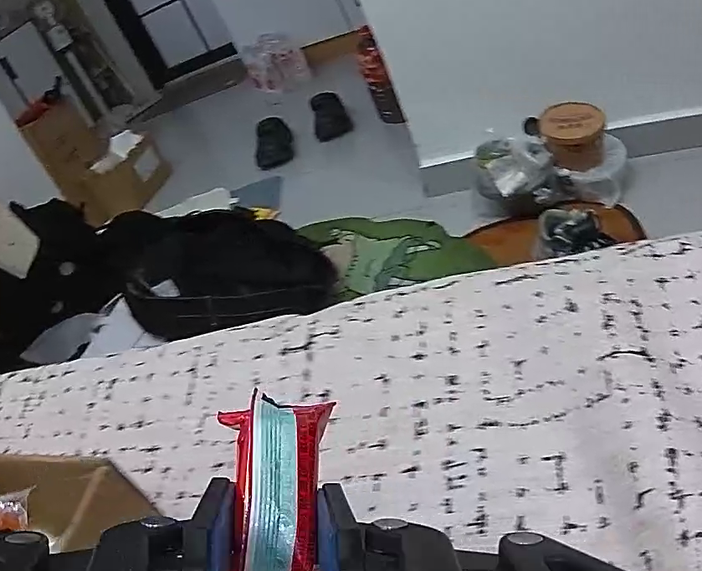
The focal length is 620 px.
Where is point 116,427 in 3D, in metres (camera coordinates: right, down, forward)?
(-0.180, 0.108, 0.449)

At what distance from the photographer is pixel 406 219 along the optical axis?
4.480 feet

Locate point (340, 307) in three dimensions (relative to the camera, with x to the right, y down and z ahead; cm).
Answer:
(-0.7, 1.6, 45.2)

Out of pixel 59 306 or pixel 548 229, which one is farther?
pixel 59 306

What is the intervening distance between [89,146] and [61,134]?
0.13m

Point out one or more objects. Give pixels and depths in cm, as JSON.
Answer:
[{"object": "box", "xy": [30, 480], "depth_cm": 31.8}]

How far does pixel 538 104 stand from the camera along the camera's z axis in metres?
1.25

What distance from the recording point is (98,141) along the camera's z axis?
201.2 centimetres

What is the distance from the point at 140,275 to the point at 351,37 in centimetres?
163.6

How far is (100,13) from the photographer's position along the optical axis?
2.84 meters

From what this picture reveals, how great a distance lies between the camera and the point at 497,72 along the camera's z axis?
4.011 ft

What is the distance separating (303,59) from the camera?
2270 mm

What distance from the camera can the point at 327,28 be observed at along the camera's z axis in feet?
7.79

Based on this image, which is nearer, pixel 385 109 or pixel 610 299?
pixel 610 299

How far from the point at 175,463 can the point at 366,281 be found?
0.87 metres

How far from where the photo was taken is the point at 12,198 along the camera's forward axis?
1638 mm

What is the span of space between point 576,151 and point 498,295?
0.86m

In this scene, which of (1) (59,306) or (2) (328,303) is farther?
(1) (59,306)
